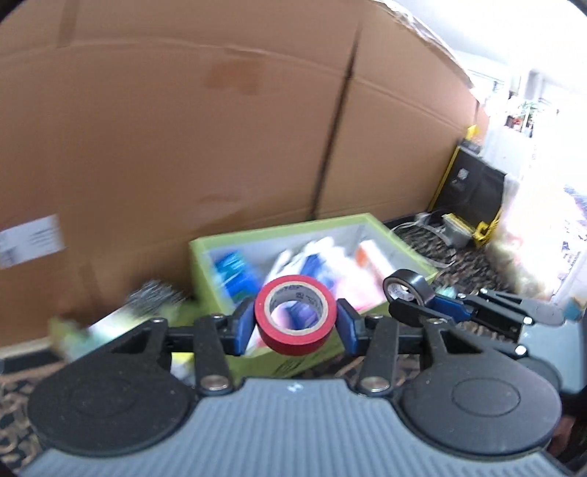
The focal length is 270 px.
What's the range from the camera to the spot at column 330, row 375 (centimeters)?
Its depth is about 28.7 centimeters.
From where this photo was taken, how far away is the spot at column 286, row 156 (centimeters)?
34.2 centimeters.
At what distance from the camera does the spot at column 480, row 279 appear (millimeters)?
Looks like 511 millimeters.
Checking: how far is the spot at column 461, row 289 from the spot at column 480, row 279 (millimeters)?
About 96 millimeters.
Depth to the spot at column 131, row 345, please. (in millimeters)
I'd estimate 73 millimeters.
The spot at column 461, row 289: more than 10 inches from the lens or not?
Yep
